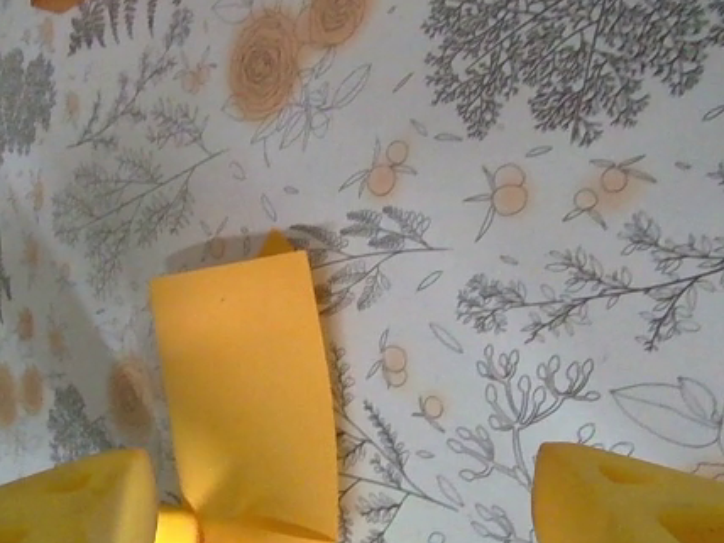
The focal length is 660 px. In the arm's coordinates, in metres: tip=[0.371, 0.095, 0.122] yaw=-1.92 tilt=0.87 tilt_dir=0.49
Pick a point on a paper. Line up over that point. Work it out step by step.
Paper: at (235, 327)
Going straight down, the gripper lands at: (613, 386)
Offset right in the image ≈ -0.138 m
Offset up in the image ≈ 0.014 m
Image right, in the arm's axes = (cos(yaw), sin(yaw)) = (cos(-1.92), sin(-1.92)) = (-0.342, -0.940)
Image up, in the arm's axes = (-sin(yaw), cos(yaw)) = (0.940, -0.342)
Move = offset right * image right + offset up * image up = -0.138 * (-0.342, -0.940) + 0.014 * (0.940, -0.342) = (0.060, 0.125) m
New position = tip + move = (0.371, 0.095) + (0.060, 0.125) = (0.431, 0.220) m
Length of the move = sqrt(0.060^2 + 0.125^2) = 0.139 m
Lined up already (within 0.02 m)? 0.139 >= 0.02, so no
